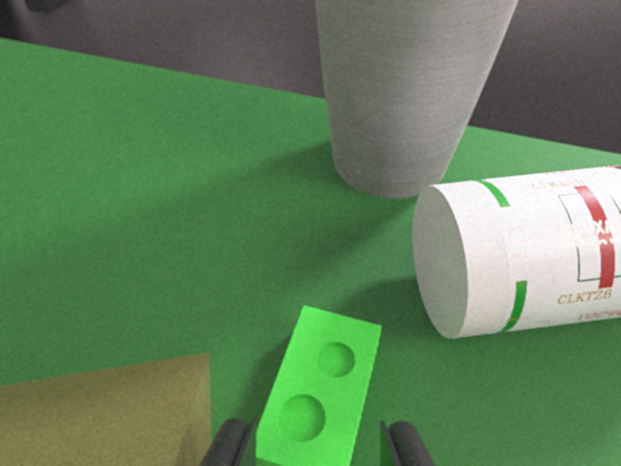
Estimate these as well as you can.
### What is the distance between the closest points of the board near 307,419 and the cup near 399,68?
3.5in.

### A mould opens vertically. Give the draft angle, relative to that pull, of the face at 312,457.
90°.

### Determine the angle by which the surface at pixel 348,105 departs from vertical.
6°.

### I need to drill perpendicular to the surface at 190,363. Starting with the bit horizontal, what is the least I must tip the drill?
47°.

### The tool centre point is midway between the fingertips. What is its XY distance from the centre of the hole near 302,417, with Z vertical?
0.8in.

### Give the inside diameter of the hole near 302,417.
0.7in.

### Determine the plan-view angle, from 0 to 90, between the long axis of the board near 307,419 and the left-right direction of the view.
73°.

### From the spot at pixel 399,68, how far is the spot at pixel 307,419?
5.7in.

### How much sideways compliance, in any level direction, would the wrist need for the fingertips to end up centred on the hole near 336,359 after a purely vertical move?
1.7in.

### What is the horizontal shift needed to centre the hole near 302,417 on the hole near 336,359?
1.0in.

